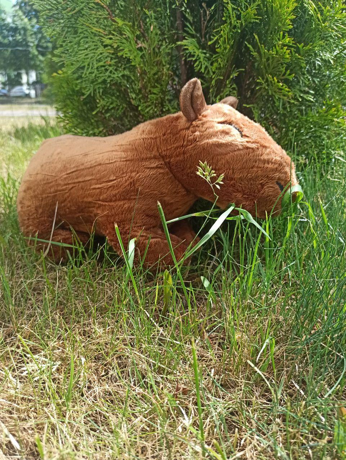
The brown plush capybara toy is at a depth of 67.1 centimetres.
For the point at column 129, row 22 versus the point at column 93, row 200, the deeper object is the point at column 129, row 22.
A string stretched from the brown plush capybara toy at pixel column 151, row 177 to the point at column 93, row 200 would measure 9.8 centimetres.
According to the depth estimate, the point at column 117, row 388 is 56.4 centimetres from the camera.
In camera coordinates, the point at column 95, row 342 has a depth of 61.8 centimetres.
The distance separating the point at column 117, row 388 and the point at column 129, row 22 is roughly 62.5 centimetres.
